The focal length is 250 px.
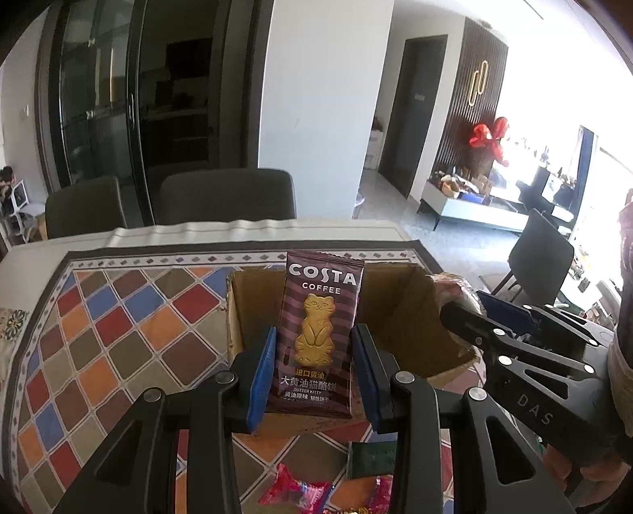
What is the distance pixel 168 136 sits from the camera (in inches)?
97.33

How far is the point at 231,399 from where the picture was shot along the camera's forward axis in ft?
0.221

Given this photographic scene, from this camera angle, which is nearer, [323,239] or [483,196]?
[323,239]

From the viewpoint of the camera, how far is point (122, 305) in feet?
1.140

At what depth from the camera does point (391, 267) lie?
0.951ft

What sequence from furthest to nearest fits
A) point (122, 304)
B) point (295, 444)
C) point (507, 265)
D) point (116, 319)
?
1. point (507, 265)
2. point (122, 304)
3. point (116, 319)
4. point (295, 444)

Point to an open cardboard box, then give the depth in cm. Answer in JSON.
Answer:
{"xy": [402, 313], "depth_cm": 33.5}

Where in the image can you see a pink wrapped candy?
(295, 493)

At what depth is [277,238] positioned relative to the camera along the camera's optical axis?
1.857 feet

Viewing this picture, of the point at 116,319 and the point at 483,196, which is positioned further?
the point at 483,196

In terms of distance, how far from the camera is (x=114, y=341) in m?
0.290

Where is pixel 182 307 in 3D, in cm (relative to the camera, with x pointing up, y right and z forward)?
(-8.5, -22.8, 37.5)

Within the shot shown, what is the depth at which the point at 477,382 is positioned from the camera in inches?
12.56

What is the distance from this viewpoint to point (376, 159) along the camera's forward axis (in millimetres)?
3376

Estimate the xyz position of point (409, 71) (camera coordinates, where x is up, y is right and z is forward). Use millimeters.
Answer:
(2483, 1233, 2452)

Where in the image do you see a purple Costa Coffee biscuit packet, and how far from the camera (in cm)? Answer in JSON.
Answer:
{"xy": [319, 333], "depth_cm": 11.6}

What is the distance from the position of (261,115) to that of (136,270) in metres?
0.980

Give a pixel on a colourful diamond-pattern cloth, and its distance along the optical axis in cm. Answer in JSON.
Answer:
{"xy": [114, 337], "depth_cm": 29.6}

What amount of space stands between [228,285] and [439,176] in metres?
2.445

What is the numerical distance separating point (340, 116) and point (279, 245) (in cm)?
95.9

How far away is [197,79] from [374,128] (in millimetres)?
2519
